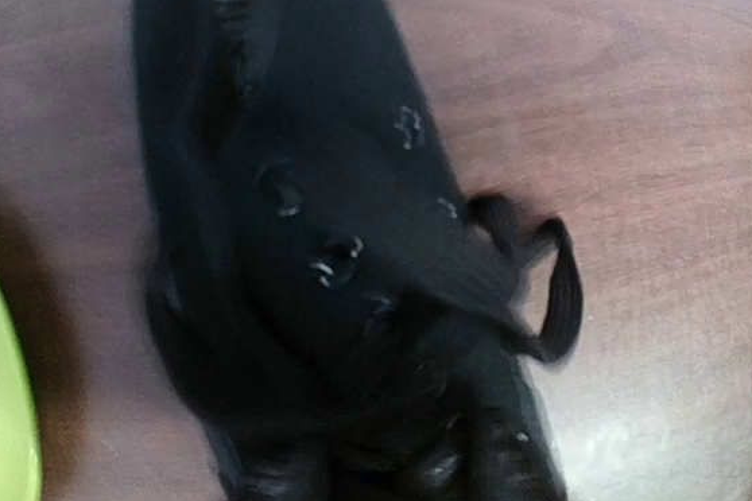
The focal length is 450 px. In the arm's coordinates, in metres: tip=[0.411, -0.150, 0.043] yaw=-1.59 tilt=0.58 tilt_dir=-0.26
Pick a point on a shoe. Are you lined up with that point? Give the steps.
Shoe: at (341, 340)
Spot straight below the gripper: (379, 388)
Offset right in the picture ≈ -0.011 m
Offset up in the picture ≈ 0.019 m
Picture right, in the arm's axes = (cos(yaw), sin(yaw)) = (cos(-1.59), sin(-1.59)) = (-0.019, -1.000)
Picture up, in the arm's axes = (-sin(yaw), cos(yaw)) = (1.000, -0.019)
Move = offset right * picture right + offset up * picture up = -0.011 * (-0.019, -1.000) + 0.019 * (1.000, -0.019) = (0.019, 0.011) m
Target = tip + move = (0.411, -0.150) + (0.019, 0.011) = (0.430, -0.139) m
Length of the move = sqrt(0.019^2 + 0.011^2) = 0.022 m
Lined up (within 0.02 m)? 0.022 >= 0.02, so no
